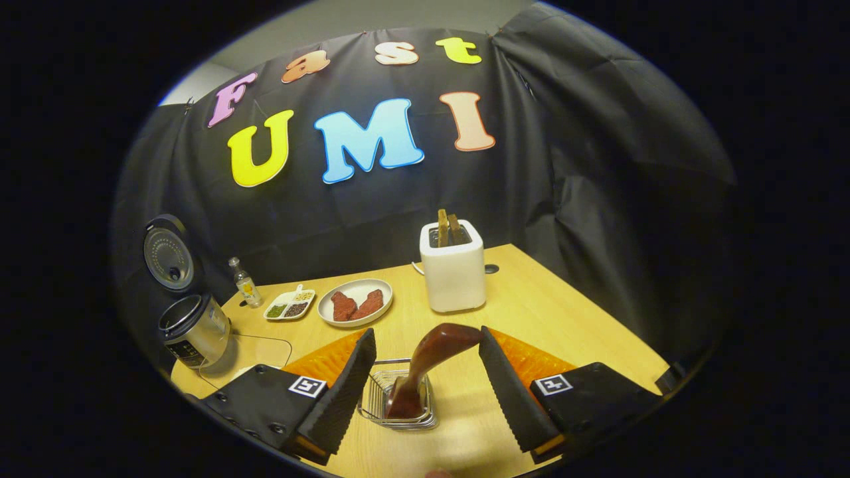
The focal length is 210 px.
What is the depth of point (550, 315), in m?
0.325
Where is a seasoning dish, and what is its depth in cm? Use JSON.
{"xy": [287, 307], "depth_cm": 49.8}
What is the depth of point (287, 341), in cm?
36.1
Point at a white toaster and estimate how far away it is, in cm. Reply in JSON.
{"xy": [453, 271], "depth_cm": 36.5}
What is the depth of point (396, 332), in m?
0.379
